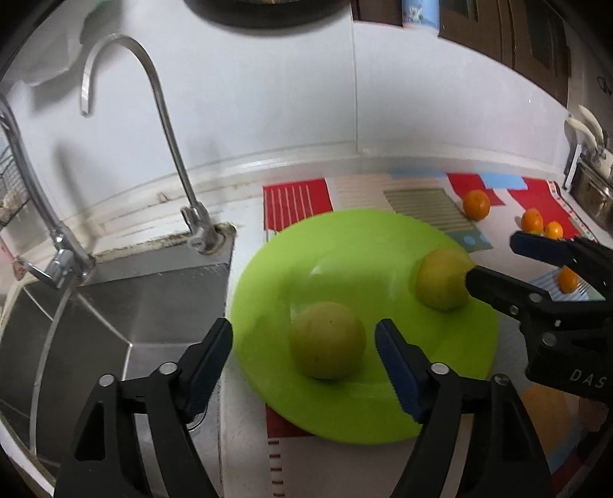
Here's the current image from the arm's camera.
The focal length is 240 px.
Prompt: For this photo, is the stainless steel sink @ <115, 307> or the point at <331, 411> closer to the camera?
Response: the point at <331, 411>

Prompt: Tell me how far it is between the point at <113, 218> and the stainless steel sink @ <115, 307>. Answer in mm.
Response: around 157 mm

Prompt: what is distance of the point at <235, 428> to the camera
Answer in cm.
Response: around 12.3 cm

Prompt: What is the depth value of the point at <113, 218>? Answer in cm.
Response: around 31.6 cm

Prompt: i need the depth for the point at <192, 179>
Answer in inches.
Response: around 12.2 in

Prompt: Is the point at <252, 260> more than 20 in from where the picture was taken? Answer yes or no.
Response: no

